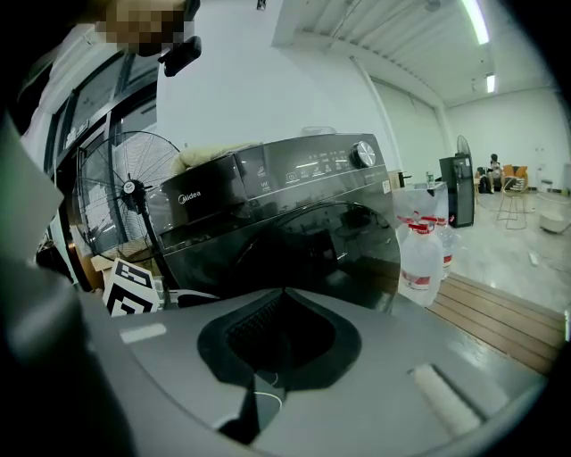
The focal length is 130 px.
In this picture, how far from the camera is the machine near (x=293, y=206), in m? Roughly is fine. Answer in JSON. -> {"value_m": 0.25}
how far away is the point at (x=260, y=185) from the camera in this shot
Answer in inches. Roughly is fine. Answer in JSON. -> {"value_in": 9}
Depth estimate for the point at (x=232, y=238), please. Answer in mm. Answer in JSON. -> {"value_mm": 235}
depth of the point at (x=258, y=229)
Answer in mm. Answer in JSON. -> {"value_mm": 243}
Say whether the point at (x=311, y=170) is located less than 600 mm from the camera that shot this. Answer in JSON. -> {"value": true}
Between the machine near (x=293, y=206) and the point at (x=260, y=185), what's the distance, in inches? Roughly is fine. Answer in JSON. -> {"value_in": 3}
